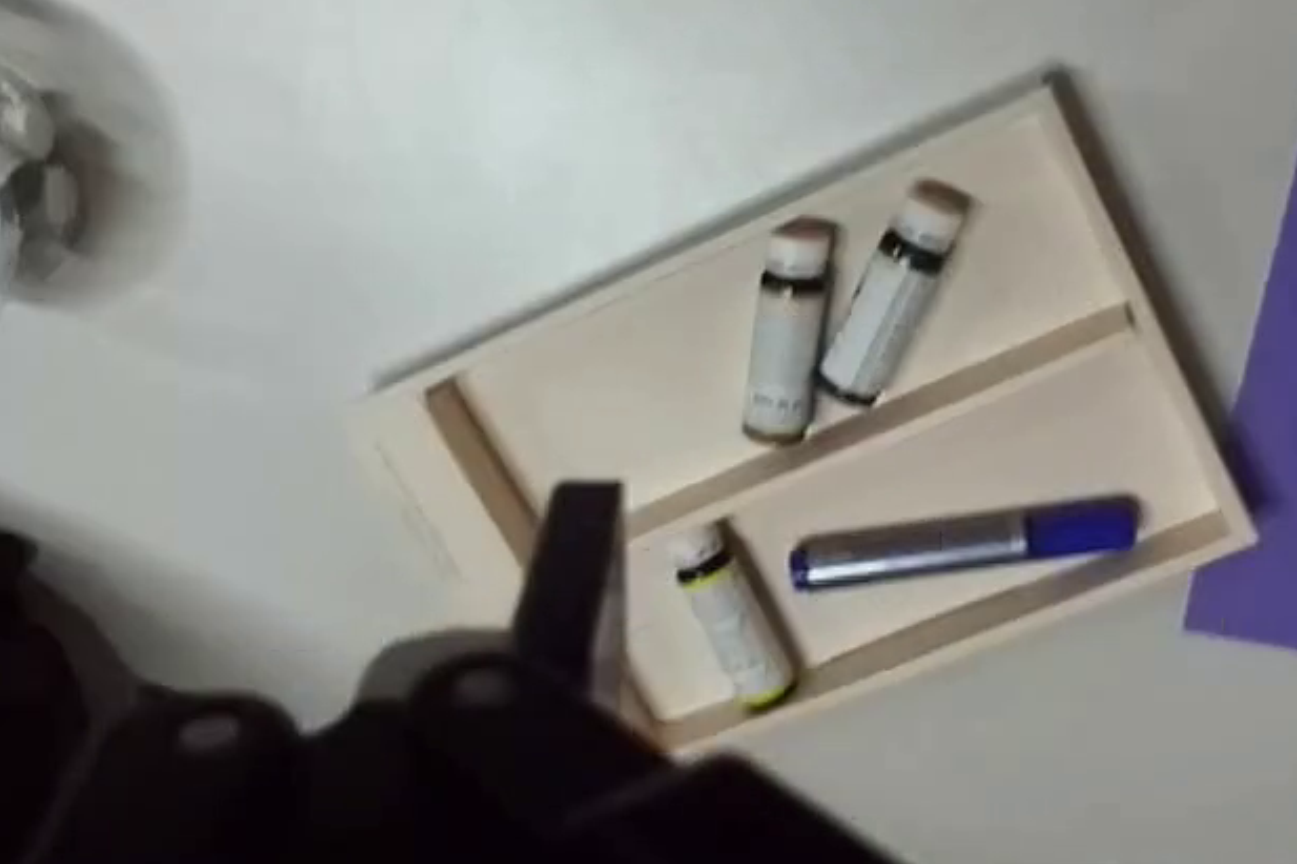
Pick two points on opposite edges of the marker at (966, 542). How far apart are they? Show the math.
True span ≈ 13.0 cm
Edge pixels: (788, 566), (1138, 520)
Apparent span = sqrt((1138 - 788)^2 + (566 - 520)^2) = 353 px
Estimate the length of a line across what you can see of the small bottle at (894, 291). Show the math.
True span ≈ 8.2 cm
Edge pixels: (844, 399), (943, 186)
Apparent span = sqrt((943 - 844)^2 + (399 - 186)^2) = 235 px
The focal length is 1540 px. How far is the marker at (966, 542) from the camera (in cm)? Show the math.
Depth = focal length * true span / apparent span = 1540 * 13.0 / 353 = 56.7 cm
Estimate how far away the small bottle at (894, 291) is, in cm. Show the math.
Depth = focal length * true span / apparent span = 1540 * 8.2 / 235 = 53.7 cm
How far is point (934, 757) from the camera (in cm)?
62.0
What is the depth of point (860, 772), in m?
0.63
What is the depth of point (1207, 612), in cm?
58.3
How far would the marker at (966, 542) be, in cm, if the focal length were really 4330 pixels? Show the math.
Depth = focal length * true span / apparent span = 4330 * 13.0 / 353 = 159.5 cm
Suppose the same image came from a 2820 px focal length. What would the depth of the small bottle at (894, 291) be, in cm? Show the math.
Depth = focal length * true span / apparent span = 2820 * 8.2 / 235 = 98.4 cm
